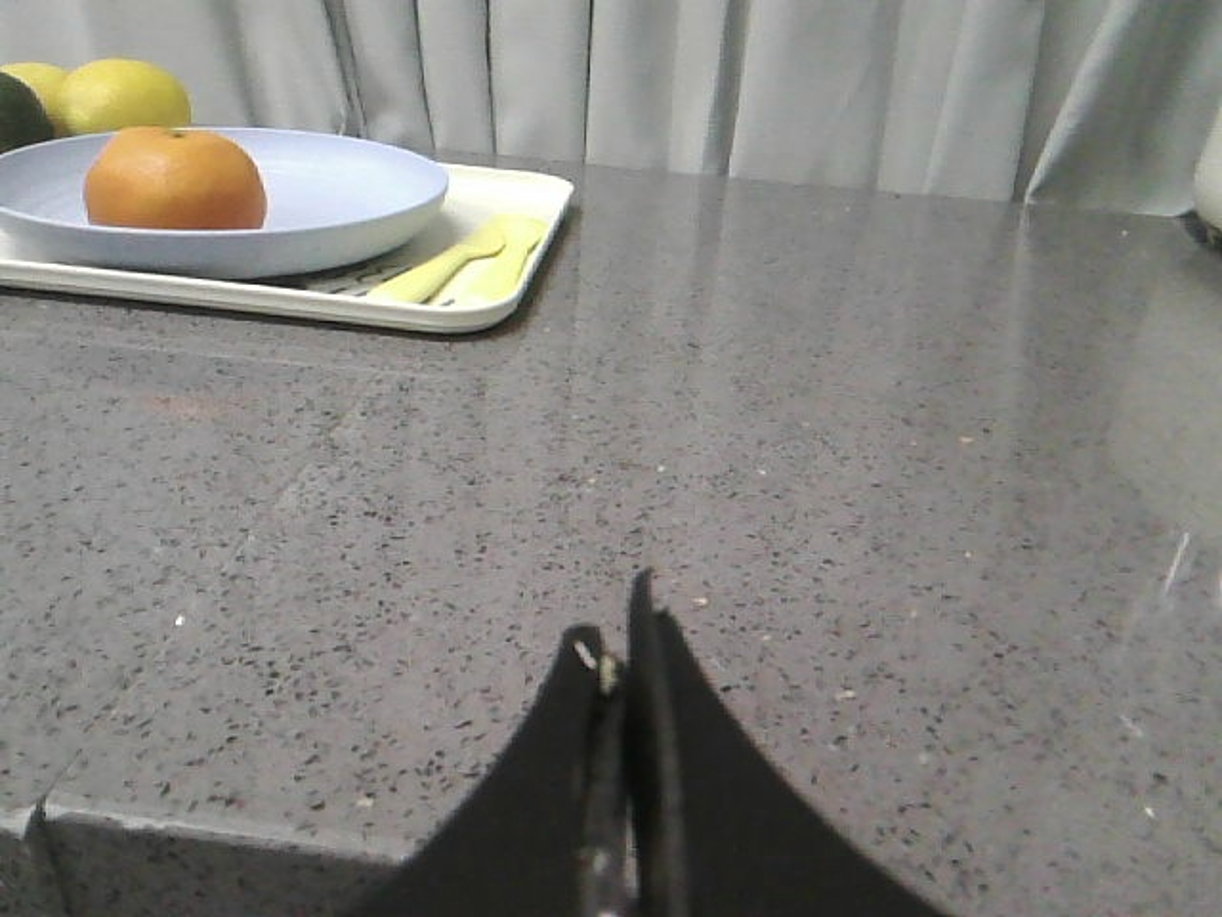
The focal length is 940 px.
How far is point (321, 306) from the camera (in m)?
0.393
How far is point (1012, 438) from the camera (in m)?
0.357
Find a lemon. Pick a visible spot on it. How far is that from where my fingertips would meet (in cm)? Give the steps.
Where the fingertips would meet: at (629, 694), depth ≈ 11.7 cm
Lemon: at (111, 94), depth ≈ 56.1 cm
Ahead = object depth - fingertip depth = 56.1 - 11.7 = 44.4 cm
Right of the fingertips ≈ -29.5 cm
Down from the fingertips ≈ -23.4 cm
Total distance = √(ahead² + right² + down²) = √(44.4² + (-29.5)² + (-23.4)²) = 58.2 cm
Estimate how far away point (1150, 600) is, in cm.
26.9
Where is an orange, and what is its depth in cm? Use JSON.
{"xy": [155, 176], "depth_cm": 39.2}
